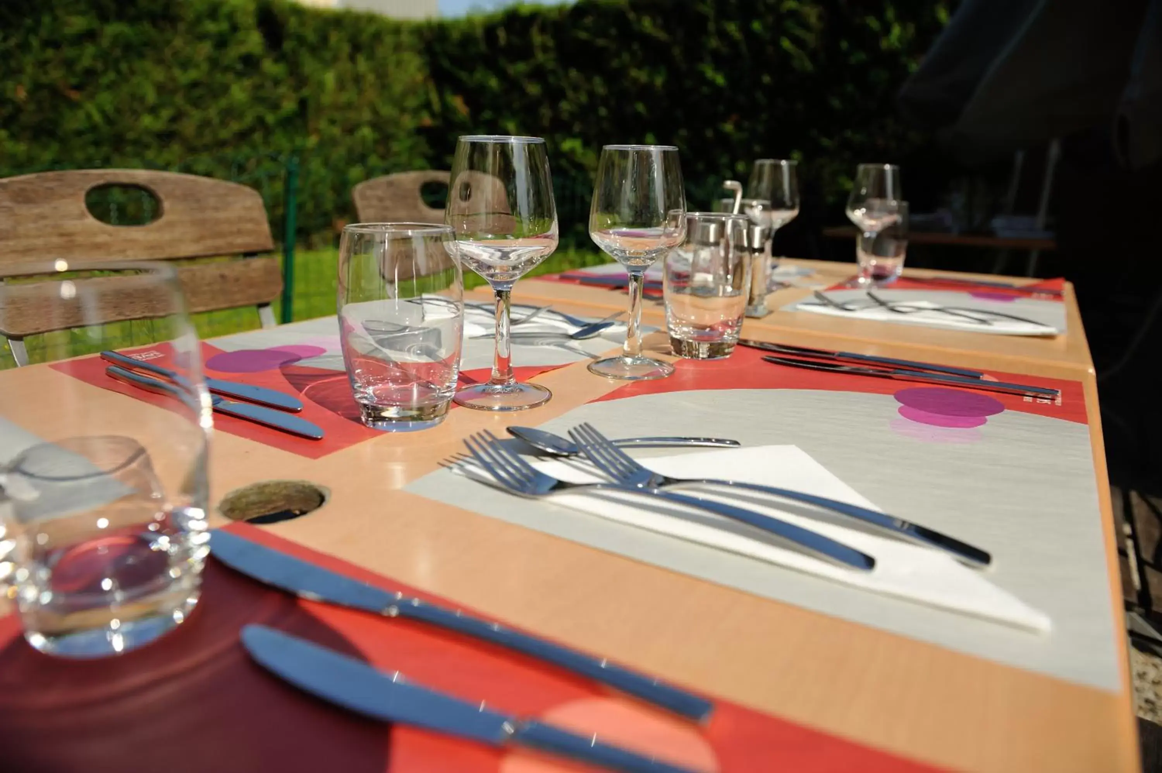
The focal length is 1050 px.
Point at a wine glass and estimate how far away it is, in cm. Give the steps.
Position in the image: (501, 241)
Edges: (501, 136), (503, 408)
Span in pixels = √((503 − 501)² + (408 − 136)²) = 272 px
Real span ≈ 15.3 cm
Depth = focal length × real span ÷ span in pixels = 1050 × 15.3 ÷ 272 = 59.1 cm
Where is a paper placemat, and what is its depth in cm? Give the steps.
Position in the image: (896, 470)
Edges: (414, 481), (1099, 540)
Span in pixels = √((1099 − 414)² + (540 − 481)²) = 688 px
Real span ≈ 31.0 cm
Depth = focal length × real span ÷ span in pixels = 1050 × 31.0 ÷ 688 = 47.3 cm
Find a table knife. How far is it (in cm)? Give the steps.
Position in the image: (440, 616)
Edges: (210, 543), (712, 707)
Span in pixels = √((712 − 210)² + (707 − 543)²) = 528 px
Real span ≈ 18.0 cm
Depth = focal length × real span ÷ span in pixels = 1050 × 18.0 ÷ 528 = 35.8 cm
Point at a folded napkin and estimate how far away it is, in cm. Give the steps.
Position in the image: (765, 547)
Edges: (535, 463), (1047, 616)
Span in pixels = √((1047 − 535)² + (616 − 463)²) = 534 px
Real span ≈ 20.9 cm
Depth = focal length × real span ÷ span in pixels = 1050 × 20.9 ÷ 534 = 41.1 cm
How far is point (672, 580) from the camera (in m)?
0.382
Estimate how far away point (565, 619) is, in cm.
35.8
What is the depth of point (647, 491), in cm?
43.2
